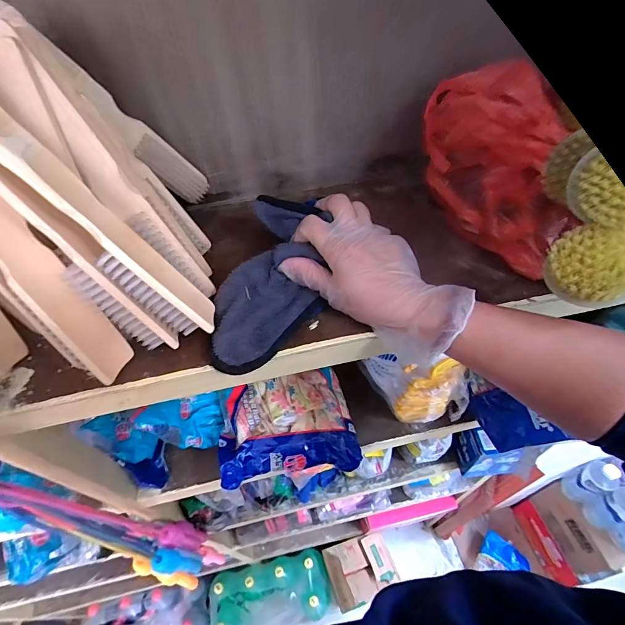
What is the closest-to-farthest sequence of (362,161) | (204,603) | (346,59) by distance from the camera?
1. (346,59)
2. (362,161)
3. (204,603)

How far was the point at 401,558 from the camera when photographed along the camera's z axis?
151.4 cm

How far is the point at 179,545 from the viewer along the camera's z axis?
1.881 ft

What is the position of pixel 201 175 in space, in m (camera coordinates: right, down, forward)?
(-0.129, -0.158, 0.409)

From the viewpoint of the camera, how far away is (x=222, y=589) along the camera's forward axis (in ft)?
4.094

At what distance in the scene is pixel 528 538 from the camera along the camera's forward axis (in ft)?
5.023

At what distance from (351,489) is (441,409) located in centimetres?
39.0

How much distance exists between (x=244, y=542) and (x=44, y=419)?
0.884m

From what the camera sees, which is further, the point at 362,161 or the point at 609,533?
the point at 609,533

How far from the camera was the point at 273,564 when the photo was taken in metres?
1.306

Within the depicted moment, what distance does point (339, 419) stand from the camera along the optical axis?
1.720ft

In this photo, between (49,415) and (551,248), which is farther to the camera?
(49,415)

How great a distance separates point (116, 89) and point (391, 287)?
330 mm

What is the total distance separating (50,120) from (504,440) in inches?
23.49

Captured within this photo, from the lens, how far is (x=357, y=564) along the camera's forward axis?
1259 mm

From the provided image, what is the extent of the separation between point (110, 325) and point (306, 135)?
0.967 feet

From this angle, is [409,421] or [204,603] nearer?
[409,421]

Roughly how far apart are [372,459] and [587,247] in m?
0.550

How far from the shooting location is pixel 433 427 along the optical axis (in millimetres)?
546

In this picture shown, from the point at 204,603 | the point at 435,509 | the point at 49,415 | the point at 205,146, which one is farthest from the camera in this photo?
the point at 204,603

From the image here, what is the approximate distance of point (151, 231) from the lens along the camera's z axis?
0.283 meters

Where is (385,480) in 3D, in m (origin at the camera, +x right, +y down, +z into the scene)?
(0.164, 0.376, 0.793)

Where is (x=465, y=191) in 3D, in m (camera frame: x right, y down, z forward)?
(0.160, -0.127, 0.371)
